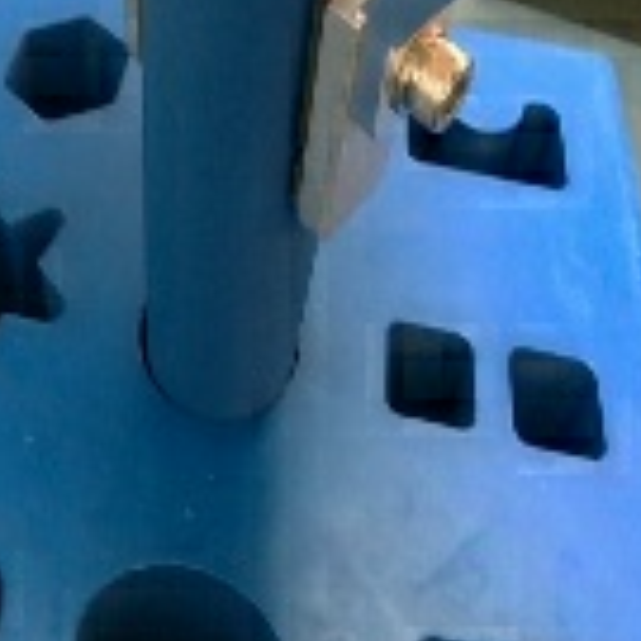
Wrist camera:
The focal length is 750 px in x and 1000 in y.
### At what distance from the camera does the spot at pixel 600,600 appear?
The spot at pixel 600,600 sits about 0.183 m away.

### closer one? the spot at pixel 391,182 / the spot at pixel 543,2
The spot at pixel 391,182, it seems.

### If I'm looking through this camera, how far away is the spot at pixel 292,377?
Close to 0.197 m.

